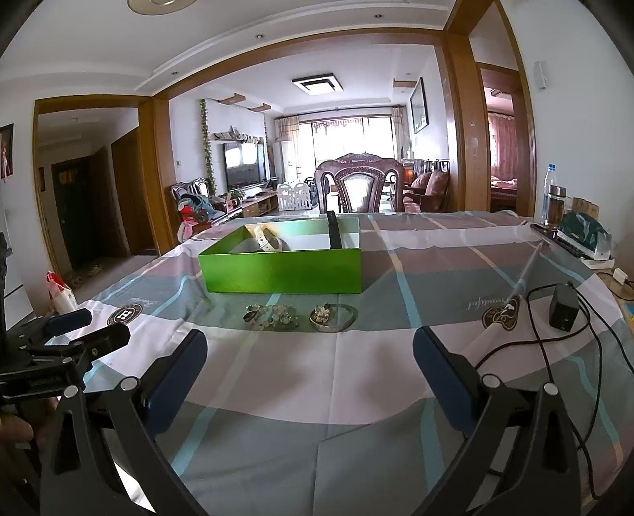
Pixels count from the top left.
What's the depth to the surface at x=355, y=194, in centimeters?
119.2 cm
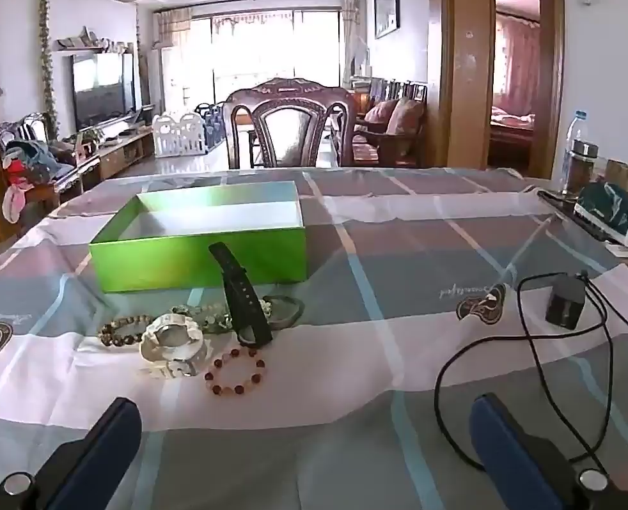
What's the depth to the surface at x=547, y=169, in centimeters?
125.4 cm
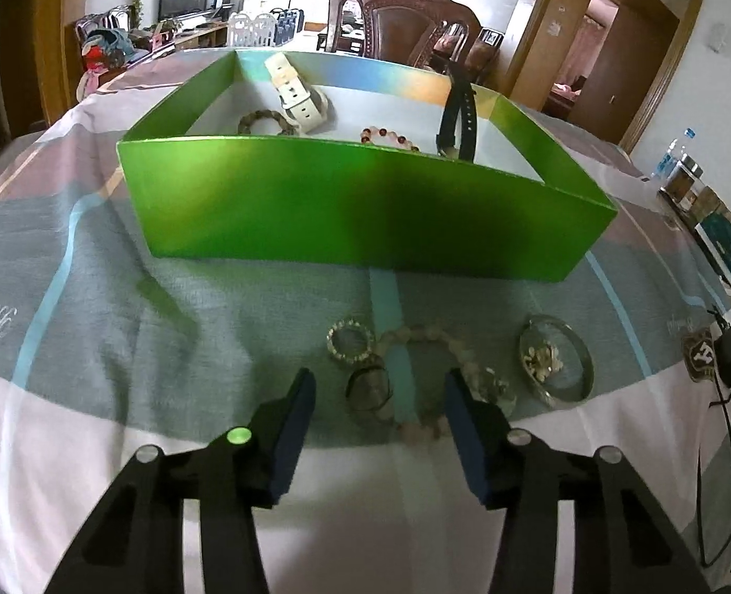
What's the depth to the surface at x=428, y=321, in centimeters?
16.5 cm
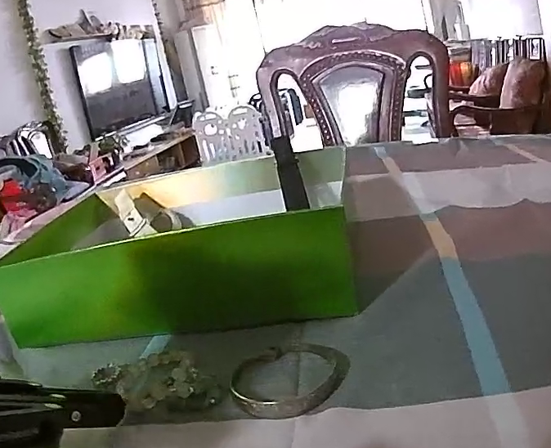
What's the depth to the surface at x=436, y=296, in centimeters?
32.1 cm
